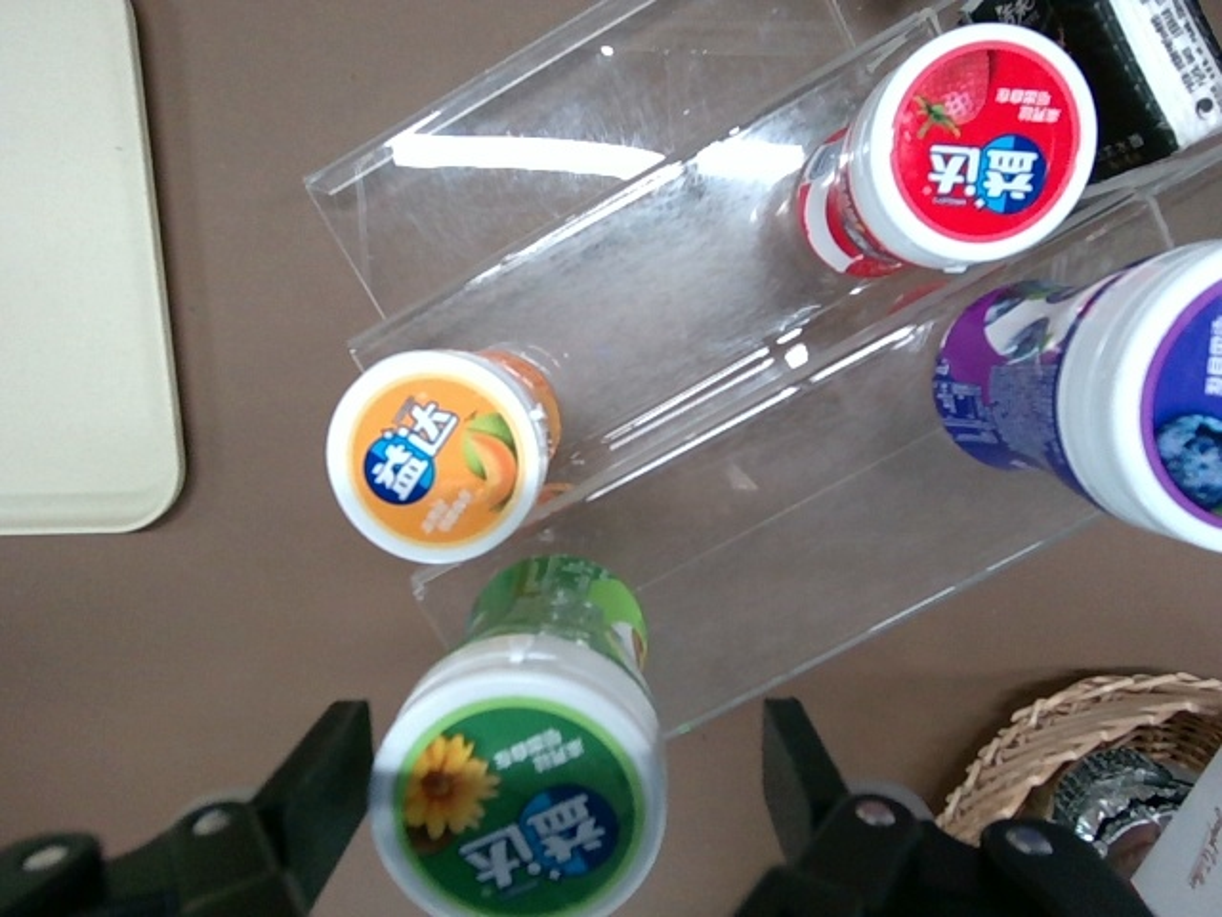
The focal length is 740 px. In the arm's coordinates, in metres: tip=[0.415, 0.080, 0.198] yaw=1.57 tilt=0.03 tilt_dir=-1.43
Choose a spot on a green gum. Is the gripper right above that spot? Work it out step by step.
Green gum: pixel (520, 784)
Where the gripper would land: (573, 712)
Error right in the picture ≈ -0.007 m
Error up in the picture ≈ -0.002 m
Picture right, in the arm's axes = (cos(yaw), sin(yaw)) = (cos(1.57), sin(1.57)) = (0.001, 1.000)
Picture up, in the arm's axes = (-sin(yaw), cos(yaw)) = (-1.000, 0.001)
Move = error right · picture right + error up · picture up = -0.007 · (0.001, 1.000) + (-0.002) · (-1.000, 0.001) = (0.002, -0.007) m
Goal = tip + move = (0.415, 0.080) + (0.002, -0.007) = (0.417, 0.073) m
Length of the move = √(0.002² + (-0.007)²) = 0.007 m
Lined up (within 0.02 m)? 0.007 < 0.02, so yes
